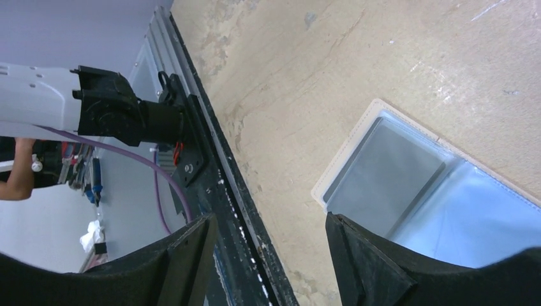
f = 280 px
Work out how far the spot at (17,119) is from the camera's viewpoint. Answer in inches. 11.8 inches
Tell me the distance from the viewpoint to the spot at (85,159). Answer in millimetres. 1051 millimetres
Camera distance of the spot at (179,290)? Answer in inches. 3.5 inches
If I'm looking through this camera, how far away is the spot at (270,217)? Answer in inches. 12.0 inches
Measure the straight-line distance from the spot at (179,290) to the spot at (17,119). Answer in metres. 0.338 metres
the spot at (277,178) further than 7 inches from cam yes
